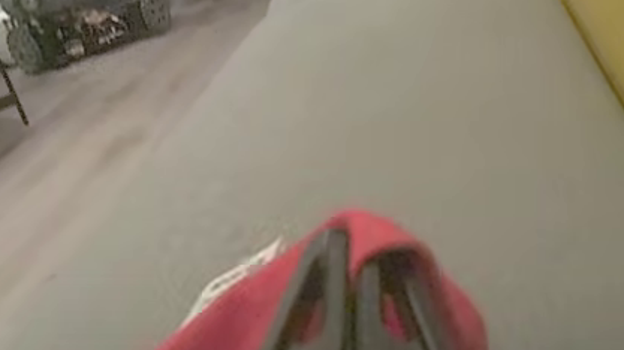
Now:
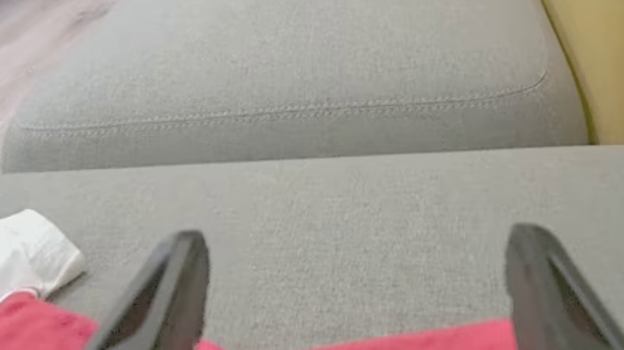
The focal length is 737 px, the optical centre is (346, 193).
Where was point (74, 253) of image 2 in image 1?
out of view
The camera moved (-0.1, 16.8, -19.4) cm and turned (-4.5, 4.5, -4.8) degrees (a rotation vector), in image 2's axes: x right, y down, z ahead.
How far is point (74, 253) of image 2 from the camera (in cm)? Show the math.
Same point in image 1: out of view, so can't triangulate
Depth ≈ 39.7 cm
